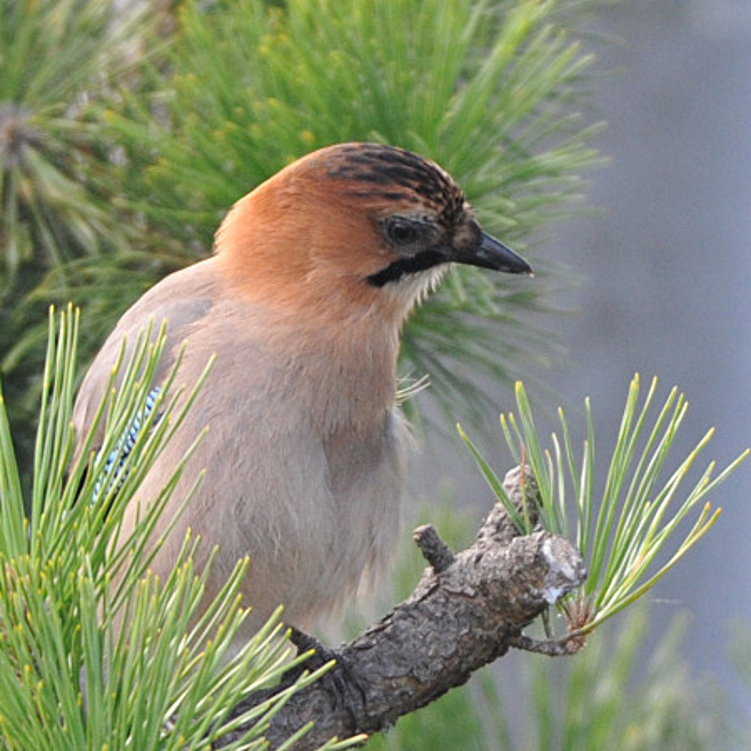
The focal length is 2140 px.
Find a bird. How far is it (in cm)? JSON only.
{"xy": [296, 376], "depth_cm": 48.3}
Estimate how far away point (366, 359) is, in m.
0.493
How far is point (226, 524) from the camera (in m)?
0.470
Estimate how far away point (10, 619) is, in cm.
32.8
